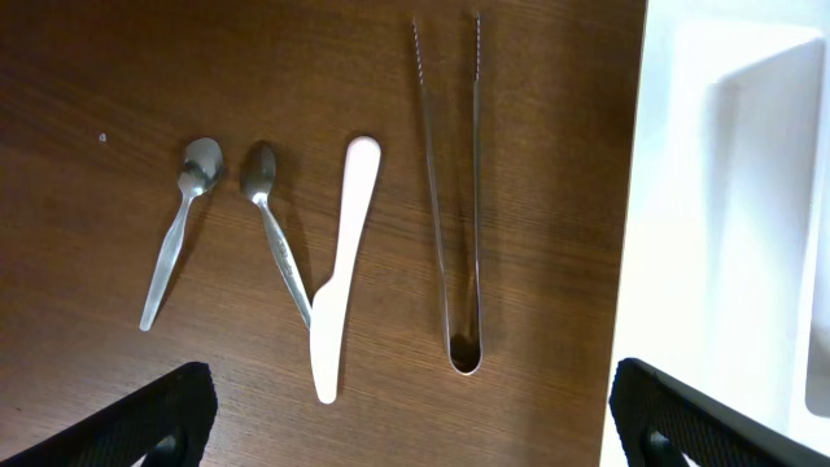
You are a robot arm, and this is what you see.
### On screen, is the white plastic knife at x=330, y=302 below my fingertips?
No.

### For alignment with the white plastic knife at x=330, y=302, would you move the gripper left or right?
Left, no doubt.

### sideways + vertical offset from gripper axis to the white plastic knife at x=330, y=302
It's 56 mm left and 90 mm down in the gripper's frame.

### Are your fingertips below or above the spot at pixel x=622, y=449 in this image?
The fingertips appear above the spot at pixel x=622, y=449 in the image.

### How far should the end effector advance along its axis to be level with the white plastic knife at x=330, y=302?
Approximately 158 mm.

